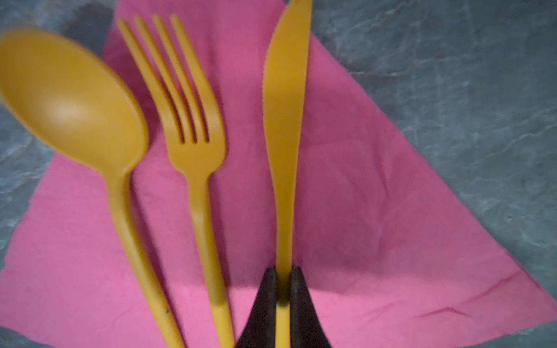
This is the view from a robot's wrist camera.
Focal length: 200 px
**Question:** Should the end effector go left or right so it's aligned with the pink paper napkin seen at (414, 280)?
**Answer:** right

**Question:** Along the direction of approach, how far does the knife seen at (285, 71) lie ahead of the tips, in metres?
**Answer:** 0.011 m

